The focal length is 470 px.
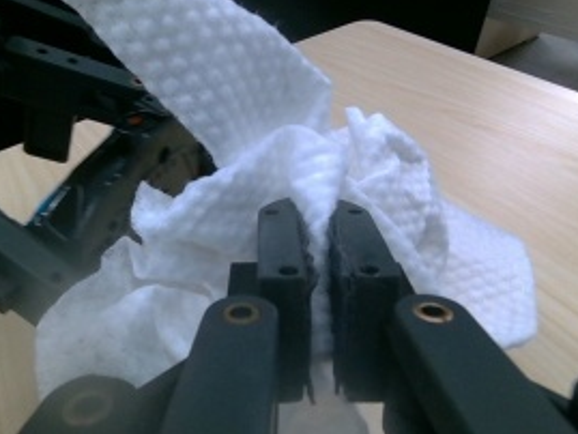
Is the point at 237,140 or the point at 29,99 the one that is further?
the point at 29,99

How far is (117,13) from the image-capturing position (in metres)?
0.087

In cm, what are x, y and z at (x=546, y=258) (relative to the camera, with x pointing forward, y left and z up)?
(29.2, -15.8, -2.6)

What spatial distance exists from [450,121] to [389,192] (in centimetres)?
33.5

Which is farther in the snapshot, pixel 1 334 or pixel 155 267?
pixel 1 334

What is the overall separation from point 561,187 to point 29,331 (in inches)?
14.56

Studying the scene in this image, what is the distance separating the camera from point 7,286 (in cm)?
10.7

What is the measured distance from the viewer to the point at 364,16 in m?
1.053

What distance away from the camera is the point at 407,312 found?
6.9cm

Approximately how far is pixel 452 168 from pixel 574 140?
0.107 meters

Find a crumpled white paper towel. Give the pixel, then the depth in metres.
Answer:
(246, 112), 0.103 metres

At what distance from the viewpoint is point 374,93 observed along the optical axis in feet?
1.526

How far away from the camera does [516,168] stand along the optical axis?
14.18 inches

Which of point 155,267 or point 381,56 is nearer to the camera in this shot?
point 155,267

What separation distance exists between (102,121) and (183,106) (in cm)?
9.4

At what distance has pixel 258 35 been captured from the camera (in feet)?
0.315

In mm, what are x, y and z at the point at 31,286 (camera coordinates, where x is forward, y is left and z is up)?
(107, 60, -16)

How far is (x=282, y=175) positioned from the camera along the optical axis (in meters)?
0.097
